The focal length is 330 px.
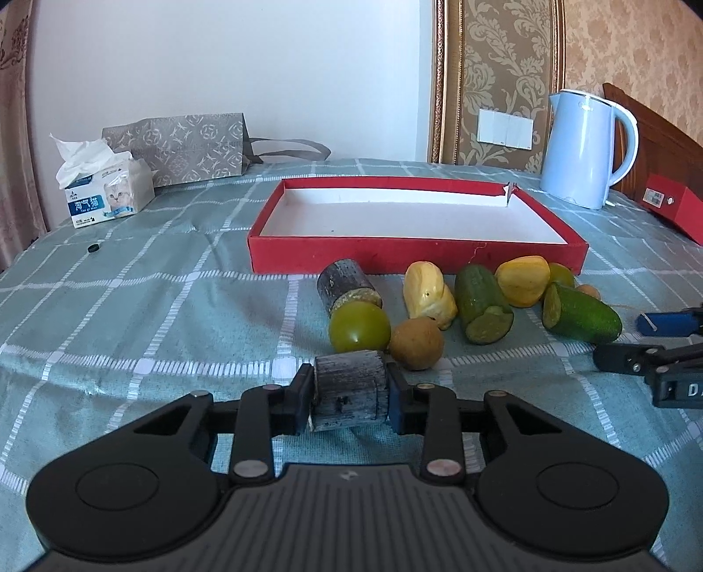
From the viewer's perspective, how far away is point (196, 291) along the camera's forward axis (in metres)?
0.241

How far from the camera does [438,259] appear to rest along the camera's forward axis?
25.4 cm

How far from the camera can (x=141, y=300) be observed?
230 mm

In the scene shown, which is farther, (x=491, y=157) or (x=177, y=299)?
(x=491, y=157)

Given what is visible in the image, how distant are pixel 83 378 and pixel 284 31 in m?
0.852

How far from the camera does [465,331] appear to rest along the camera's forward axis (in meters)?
0.189

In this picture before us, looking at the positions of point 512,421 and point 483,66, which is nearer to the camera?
point 512,421

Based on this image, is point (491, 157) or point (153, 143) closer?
point (153, 143)

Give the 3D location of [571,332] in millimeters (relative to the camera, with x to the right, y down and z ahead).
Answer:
(156, 28, 190)

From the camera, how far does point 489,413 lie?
0.083m

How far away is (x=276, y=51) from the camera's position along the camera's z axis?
0.651 metres

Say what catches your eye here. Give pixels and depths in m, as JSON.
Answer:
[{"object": "cut cucumber", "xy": [481, 303], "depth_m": 0.184}, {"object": "pale blue kettle", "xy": [580, 145], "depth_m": 0.470}, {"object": "grey paper bag", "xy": [180, 147], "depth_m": 0.487}, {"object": "brown round fruit", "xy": [416, 343], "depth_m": 0.169}, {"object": "tissue box", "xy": [105, 193], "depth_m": 0.377}, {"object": "green round fruit", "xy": [360, 326], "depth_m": 0.170}]

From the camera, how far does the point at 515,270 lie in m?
0.214

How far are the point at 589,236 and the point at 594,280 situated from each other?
15.1 centimetres

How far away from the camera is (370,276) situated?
0.263 m

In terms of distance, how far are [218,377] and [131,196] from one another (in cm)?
38.6

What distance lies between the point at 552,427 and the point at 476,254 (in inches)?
7.87

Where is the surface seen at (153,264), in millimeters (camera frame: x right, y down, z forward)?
(-190, -28, 281)
